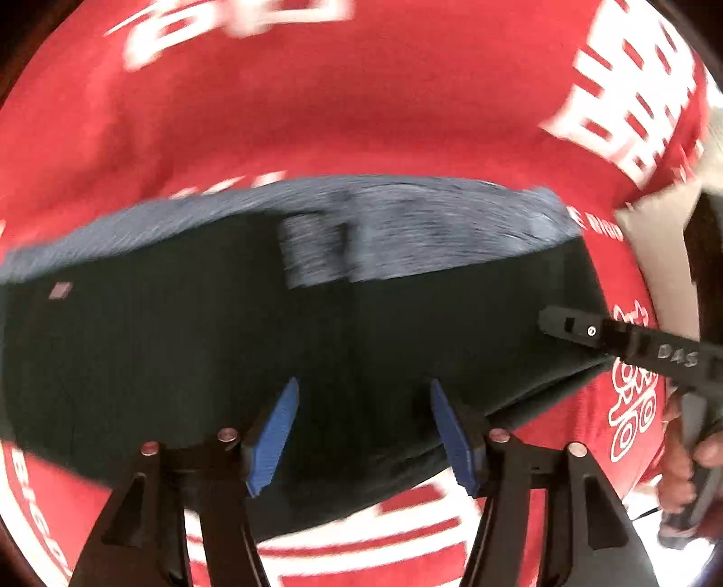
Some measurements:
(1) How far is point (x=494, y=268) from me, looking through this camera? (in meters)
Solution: 0.158
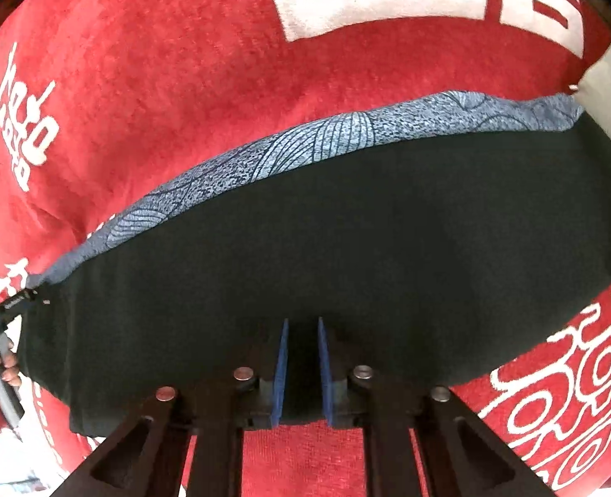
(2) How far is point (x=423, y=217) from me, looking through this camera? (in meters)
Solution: 0.116
